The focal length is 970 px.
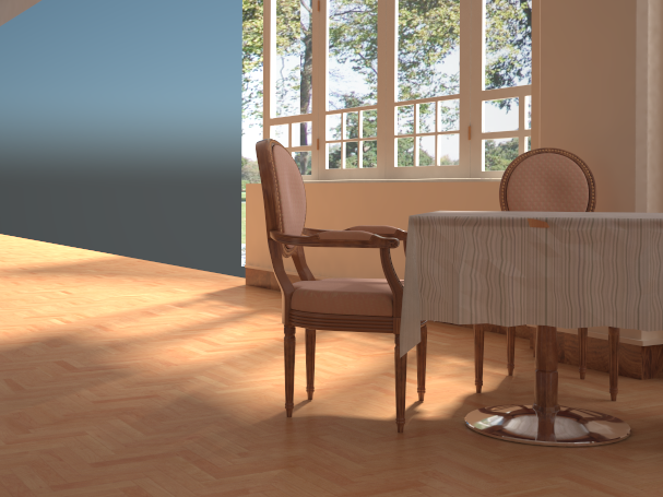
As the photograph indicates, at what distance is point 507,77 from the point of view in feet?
17.4

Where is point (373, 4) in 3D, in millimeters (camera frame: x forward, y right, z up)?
(6348, 275, 1611)

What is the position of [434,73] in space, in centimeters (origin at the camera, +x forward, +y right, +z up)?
(583, 62, 105)

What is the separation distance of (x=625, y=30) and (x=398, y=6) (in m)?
2.38

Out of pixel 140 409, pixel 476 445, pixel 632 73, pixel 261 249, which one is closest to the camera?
pixel 476 445

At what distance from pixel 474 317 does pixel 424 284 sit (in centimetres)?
17

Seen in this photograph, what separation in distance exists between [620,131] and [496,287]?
151 cm

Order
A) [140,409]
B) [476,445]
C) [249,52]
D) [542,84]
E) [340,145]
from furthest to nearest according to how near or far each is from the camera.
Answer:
1. [249,52]
2. [340,145]
3. [542,84]
4. [140,409]
5. [476,445]

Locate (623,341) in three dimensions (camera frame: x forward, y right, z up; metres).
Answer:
(4.01, 1.17, -0.37)

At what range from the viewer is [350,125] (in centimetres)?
662

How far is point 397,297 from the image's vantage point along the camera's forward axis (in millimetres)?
3025

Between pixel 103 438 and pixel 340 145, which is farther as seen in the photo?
pixel 340 145

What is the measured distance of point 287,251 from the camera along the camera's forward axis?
334cm

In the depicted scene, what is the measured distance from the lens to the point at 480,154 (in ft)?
18.0

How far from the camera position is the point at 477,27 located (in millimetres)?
5463

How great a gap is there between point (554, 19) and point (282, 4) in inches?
138

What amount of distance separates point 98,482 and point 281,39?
5390mm

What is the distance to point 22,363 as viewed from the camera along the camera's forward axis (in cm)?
415

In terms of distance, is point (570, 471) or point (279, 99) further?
point (279, 99)

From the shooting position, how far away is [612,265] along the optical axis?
2728mm

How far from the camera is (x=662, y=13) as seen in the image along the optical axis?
155 inches

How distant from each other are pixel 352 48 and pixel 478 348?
3.43m

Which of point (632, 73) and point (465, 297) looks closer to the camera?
point (465, 297)
